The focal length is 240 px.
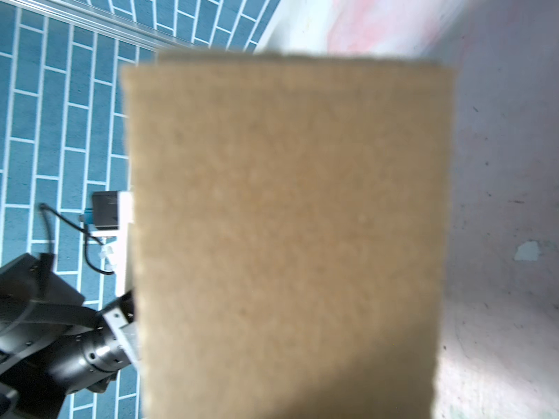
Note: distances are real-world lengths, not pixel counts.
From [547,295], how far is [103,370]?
0.32 metres

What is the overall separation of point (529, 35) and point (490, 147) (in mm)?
57

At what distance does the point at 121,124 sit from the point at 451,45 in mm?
653

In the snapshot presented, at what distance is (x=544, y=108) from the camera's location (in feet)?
0.39

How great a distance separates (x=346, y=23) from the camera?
276 millimetres

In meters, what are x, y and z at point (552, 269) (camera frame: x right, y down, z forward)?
(0.137, 0.028, 0.110)

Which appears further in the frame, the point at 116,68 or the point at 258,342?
the point at 116,68

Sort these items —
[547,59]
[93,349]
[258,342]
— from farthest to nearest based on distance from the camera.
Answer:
[93,349] → [547,59] → [258,342]

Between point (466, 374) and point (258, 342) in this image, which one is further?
point (466, 374)

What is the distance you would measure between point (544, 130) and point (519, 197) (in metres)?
0.03

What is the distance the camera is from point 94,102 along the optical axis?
0.57m

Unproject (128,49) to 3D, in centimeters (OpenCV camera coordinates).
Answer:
(-36.1, -35.9, 60.1)

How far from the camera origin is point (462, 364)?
0.464 ft

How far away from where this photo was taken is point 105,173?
567 mm

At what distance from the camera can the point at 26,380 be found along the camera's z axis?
0.662ft

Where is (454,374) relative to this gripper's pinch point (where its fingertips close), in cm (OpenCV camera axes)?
(11.1, 4.7, 5.3)

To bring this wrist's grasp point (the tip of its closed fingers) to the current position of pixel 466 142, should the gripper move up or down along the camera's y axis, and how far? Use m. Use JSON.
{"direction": "up", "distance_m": 0.096}

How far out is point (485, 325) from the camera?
13.3 cm

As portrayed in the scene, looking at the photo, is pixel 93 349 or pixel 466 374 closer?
pixel 466 374

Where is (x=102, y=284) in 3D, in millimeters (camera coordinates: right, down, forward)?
(-403, 161, 553)

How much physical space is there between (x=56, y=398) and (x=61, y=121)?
53.9 centimetres

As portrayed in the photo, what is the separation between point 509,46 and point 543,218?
0.314ft

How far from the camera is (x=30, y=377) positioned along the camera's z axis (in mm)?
205

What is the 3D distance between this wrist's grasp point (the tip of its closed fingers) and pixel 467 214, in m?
0.14

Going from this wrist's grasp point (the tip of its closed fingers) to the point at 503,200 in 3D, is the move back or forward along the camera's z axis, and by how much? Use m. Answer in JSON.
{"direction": "forward", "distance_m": 0.039}

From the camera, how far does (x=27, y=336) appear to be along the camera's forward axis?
0.19 meters

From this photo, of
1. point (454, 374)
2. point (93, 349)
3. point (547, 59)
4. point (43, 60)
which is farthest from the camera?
point (43, 60)
